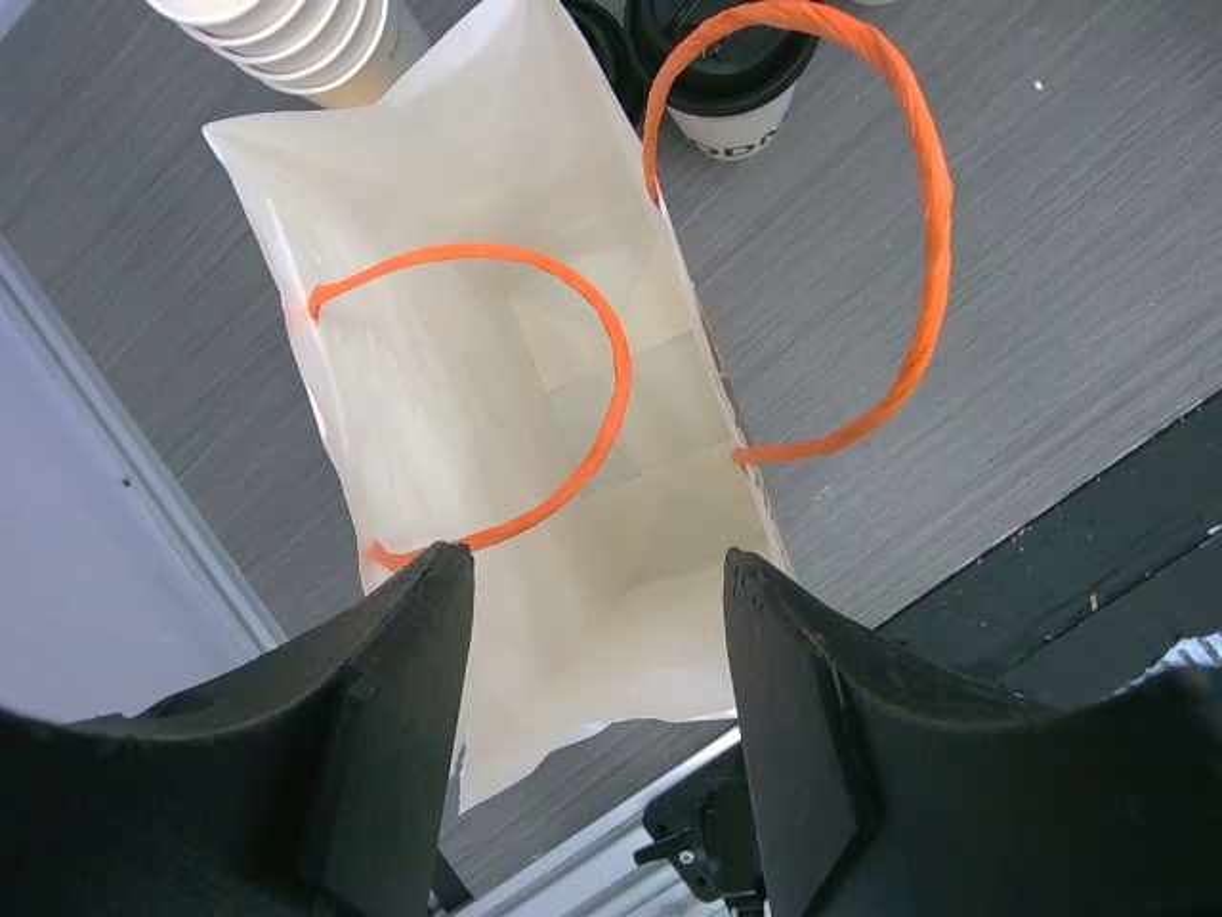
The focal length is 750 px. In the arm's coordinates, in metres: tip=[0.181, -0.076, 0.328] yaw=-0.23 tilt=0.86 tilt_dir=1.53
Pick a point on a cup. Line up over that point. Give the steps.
Cup: at (728, 104)
Where the gripper would land: (716, 473)
Offset right in the picture: about 0.014 m
Offset up in the picture: about 0.175 m
Picture right, in the arm's axes = (cos(yaw), sin(yaw)) = (cos(-0.23), sin(-0.23)) = (0.974, -0.228)
Picture up, in the arm's axes = (-sin(yaw), cos(yaw)) = (0.228, 0.974)
Move = offset right * picture right + offset up * picture up = 0.014 * (0.974, -0.228) + 0.175 * (0.228, 0.974) = (0.054, 0.167) m
Goal = tip + move = (0.181, -0.076) + (0.054, 0.167) = (0.235, 0.091) m
Length of the move = sqrt(0.054^2 + 0.167^2) = 0.176 m
Lined up before moving (within 0.02 m)? 0.176 >= 0.02, so no
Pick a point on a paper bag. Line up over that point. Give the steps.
Paper bag: at (455, 377)
Where the gripper would land: (716, 473)
Offset right in the picture: about -0.098 m
Offset up in the picture: about 0.049 m
Picture right, in the arm's axes = (cos(yaw), sin(yaw)) = (cos(-0.23), sin(-0.23)) = (0.974, -0.228)
Picture up, in the arm's axes = (-sin(yaw), cos(yaw)) = (0.228, 0.974)
Move = offset right * picture right + offset up * picture up = -0.098 * (0.974, -0.228) + 0.049 * (0.228, 0.974) = (-0.084, 0.070) m
Goal = tip + move = (0.181, -0.076) + (-0.084, 0.070) = (0.097, -0.006) m
Length of the move = sqrt((-0.084)^2 + 0.070^2) = 0.109 m
Lined up before moving (within 0.02 m)? 0.109 >= 0.02, so no
